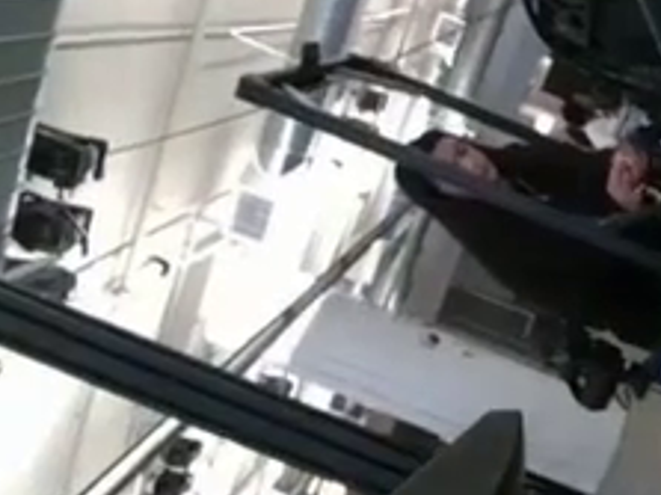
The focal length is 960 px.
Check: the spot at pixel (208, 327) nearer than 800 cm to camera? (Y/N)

Y.

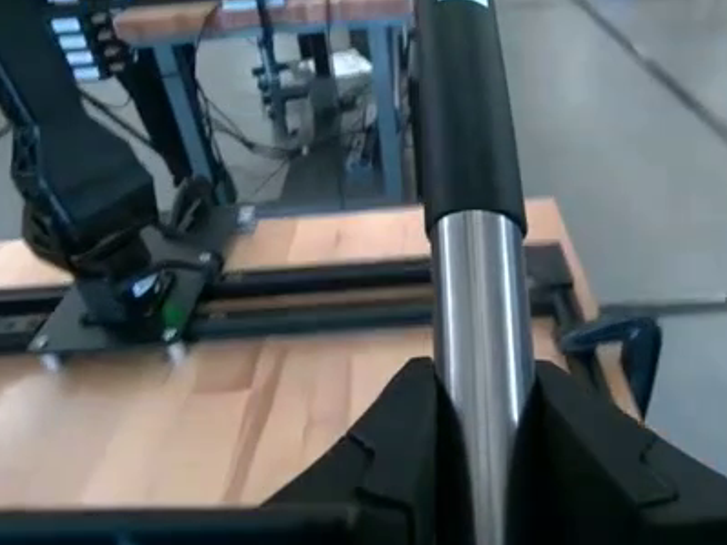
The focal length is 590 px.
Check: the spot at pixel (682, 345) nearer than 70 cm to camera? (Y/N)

N.

